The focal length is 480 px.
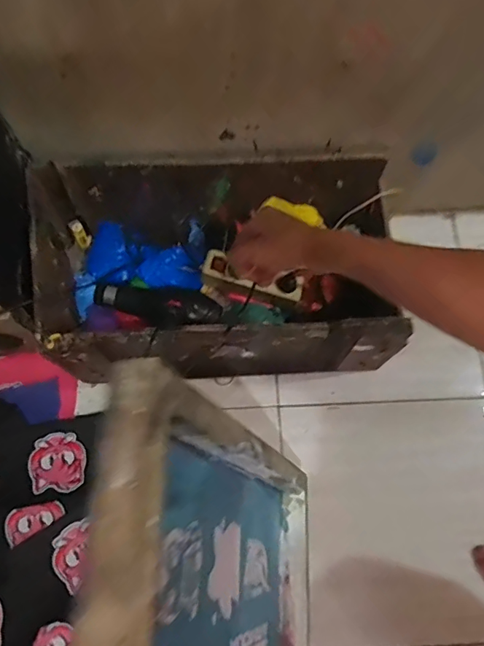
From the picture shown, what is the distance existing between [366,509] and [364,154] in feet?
1.996

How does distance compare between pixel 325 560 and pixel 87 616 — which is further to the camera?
pixel 325 560

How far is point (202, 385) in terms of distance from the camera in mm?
871

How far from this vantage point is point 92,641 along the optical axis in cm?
24.4

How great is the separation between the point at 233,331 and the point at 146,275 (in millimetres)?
262

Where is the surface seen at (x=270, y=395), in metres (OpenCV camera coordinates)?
(0.053, 0.133, 0.875)

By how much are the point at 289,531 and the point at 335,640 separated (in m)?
0.201

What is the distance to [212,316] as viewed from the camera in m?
0.794

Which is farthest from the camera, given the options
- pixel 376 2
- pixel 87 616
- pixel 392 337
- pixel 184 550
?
pixel 392 337

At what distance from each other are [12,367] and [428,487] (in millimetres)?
794

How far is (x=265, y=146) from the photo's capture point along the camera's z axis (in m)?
0.771

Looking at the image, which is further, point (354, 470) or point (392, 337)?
point (354, 470)

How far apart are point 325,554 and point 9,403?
0.615m

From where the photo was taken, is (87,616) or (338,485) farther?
(338,485)

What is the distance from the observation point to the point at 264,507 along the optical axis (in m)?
0.655

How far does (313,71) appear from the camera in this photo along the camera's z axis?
651mm

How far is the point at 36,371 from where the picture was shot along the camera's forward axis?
2.899 ft

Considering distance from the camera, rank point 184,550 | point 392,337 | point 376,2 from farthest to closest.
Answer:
point 392,337
point 376,2
point 184,550

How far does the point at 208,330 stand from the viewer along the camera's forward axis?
0.689 m

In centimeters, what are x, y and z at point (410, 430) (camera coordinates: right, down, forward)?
(30.8, 19.6, 86.9)

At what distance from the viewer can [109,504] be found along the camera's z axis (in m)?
0.274

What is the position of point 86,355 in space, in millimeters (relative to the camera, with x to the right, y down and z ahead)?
(-229, 48, 699)

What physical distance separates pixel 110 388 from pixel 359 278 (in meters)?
0.582
